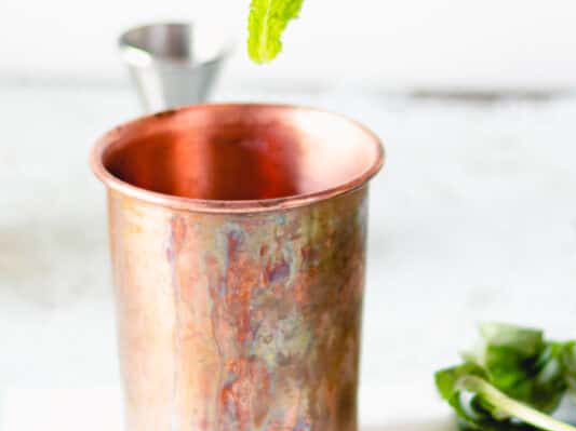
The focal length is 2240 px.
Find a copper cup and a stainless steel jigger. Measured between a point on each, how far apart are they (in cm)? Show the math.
Copper cup: at (239, 301), depth ~ 61.0 cm
Stainless steel jigger: at (173, 62), depth ~ 80.3 cm
Offset in the image plane ~ 7.7 cm
Depth offset = 80.3 - 61.0 = 19.3 cm
Distance = sqrt(offset in the image plane**2 + depth offset**2) = sqrt(7.7**2 + 19.3**2) = 20.8 cm
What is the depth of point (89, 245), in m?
0.822
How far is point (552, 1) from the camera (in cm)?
100.1
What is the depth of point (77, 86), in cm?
101.2
